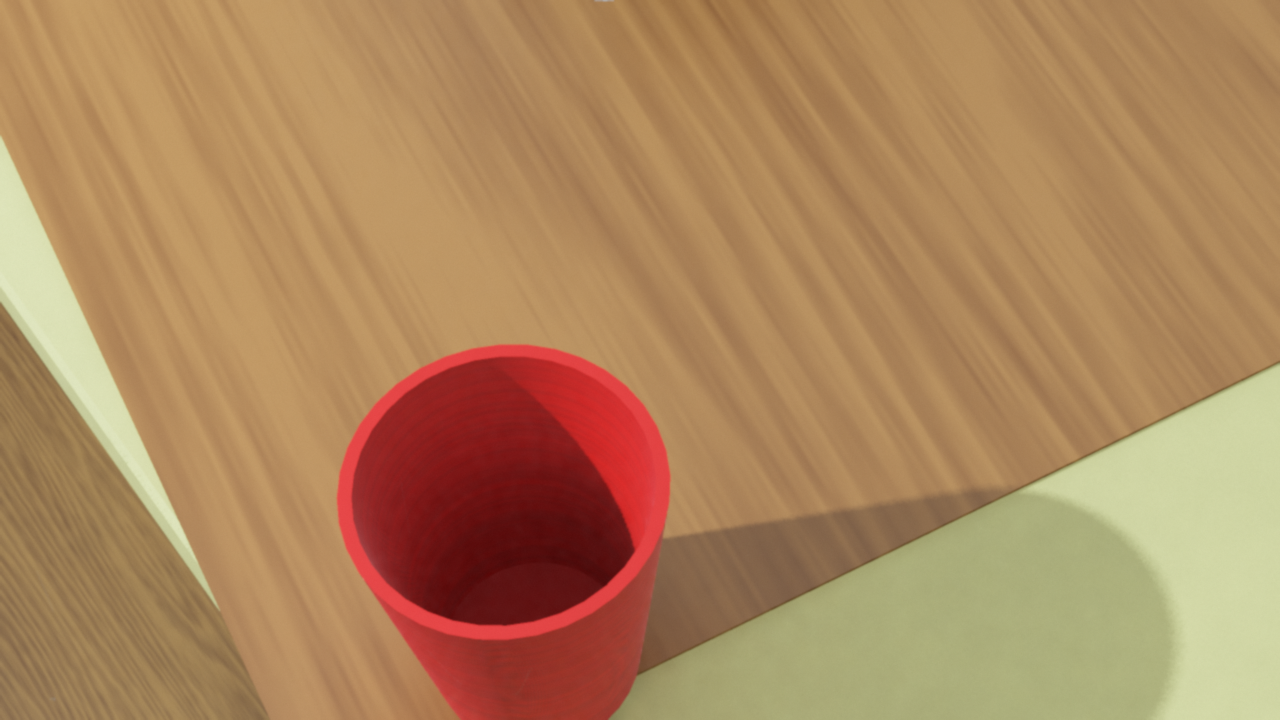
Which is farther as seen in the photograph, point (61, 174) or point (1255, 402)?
point (61, 174)

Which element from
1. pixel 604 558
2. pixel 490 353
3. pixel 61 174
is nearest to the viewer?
pixel 490 353

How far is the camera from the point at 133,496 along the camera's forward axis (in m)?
1.566

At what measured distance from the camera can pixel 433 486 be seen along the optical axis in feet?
1.808

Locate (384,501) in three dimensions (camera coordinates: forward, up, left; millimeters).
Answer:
(534, -30, 55)

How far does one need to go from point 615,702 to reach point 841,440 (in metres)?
0.089

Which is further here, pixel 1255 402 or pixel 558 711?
pixel 1255 402

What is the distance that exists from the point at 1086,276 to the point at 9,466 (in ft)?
3.568

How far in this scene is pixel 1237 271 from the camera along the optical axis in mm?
625

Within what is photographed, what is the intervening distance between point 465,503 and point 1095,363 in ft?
0.533

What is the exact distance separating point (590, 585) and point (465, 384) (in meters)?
0.075

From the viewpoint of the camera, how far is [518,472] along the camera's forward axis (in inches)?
22.07

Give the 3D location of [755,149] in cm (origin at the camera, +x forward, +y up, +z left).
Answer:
(65.2, 5.5, -3.0)

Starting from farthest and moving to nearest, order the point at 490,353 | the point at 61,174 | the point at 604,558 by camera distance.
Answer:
the point at 61,174 → the point at 604,558 → the point at 490,353

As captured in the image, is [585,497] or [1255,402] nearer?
[585,497]

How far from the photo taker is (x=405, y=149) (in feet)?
2.159

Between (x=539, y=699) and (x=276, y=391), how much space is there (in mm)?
129

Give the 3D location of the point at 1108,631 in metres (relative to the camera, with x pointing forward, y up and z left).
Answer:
(0.578, -0.063, -0.108)

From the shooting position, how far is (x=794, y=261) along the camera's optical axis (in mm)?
634

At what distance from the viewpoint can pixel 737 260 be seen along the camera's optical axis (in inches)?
24.98

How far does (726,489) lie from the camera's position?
1.971 ft

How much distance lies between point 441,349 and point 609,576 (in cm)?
8.3

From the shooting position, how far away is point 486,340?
626 mm
